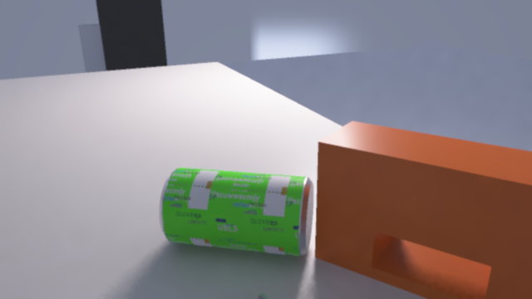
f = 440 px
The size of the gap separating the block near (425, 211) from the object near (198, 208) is 0.6 centimeters.
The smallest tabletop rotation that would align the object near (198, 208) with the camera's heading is 78 degrees.
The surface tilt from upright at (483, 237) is 0 degrees.
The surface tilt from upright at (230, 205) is 35 degrees.
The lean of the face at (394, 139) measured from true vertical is 90 degrees.
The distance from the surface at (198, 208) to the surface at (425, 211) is 17.1 centimeters.
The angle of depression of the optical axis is 21 degrees.
